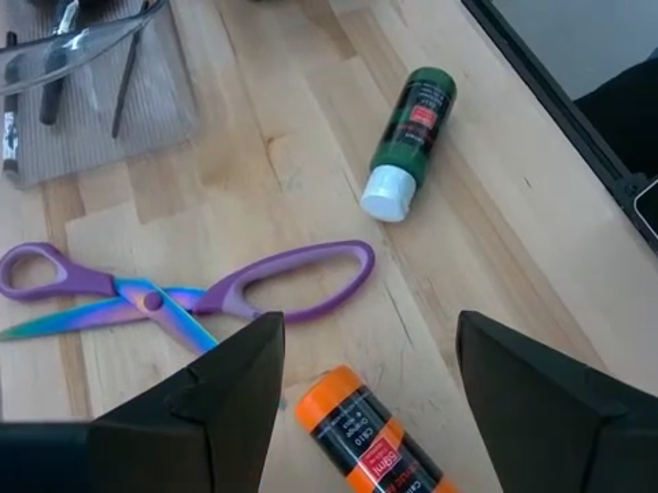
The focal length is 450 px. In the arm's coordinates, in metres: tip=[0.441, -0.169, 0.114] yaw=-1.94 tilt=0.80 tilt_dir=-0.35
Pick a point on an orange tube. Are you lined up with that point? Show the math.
Orange tube: pixel (363, 437)
Where the gripper would land if lowered vertically: (361, 388)
Error right in the picture ≈ 0.000 m
Error up in the picture ≈ -0.020 m
Picture right, in the arm's axes = (cos(yaw), sin(yaw)) = (cos(-1.94), sin(-1.94)) = (-0.361, -0.933)
Picture up, in the arm's axes = (-sin(yaw), cos(yaw)) = (0.933, -0.361)
Move = error right * picture right + error up * picture up = 0.000 * (-0.361, -0.933) + (-0.020) * (0.933, -0.361) = (-0.019, 0.007) m
Target = tip + move = (0.441, -0.169) + (-0.019, 0.007) = (0.422, -0.162) m
Length of the move = sqrt((-0.019)^2 + 0.007^2) = 0.02025 m
Lined up (within 0.02 m)? 0.02025 >= 0.02, so no
